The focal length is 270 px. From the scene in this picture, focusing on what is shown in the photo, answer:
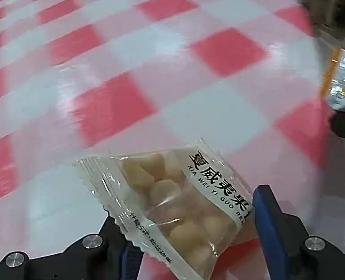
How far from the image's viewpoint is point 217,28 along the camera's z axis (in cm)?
24.7

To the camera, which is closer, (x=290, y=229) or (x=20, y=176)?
(x=290, y=229)

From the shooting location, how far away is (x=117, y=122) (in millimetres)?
190

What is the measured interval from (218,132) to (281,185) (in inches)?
2.09

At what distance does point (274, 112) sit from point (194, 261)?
12.5cm

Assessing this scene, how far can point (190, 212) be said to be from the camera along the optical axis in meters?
0.11

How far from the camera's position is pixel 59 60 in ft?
0.81

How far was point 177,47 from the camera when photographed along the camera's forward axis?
0.23 metres

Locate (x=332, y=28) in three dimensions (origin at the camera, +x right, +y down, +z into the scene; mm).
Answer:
(1071, -744, 1499)

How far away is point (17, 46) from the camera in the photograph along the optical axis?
0.28 meters

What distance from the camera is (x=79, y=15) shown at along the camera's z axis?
0.983 ft

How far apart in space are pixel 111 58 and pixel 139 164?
0.510 feet

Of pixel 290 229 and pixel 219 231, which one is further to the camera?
pixel 219 231

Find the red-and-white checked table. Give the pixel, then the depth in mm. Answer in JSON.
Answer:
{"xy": [127, 44], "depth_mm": 246}

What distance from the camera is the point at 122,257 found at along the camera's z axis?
0.08 m

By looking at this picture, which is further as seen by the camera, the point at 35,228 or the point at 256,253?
the point at 35,228

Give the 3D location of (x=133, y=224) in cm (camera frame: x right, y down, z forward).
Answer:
(-1.3, 2.8, 8.9)

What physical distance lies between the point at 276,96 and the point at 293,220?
121mm
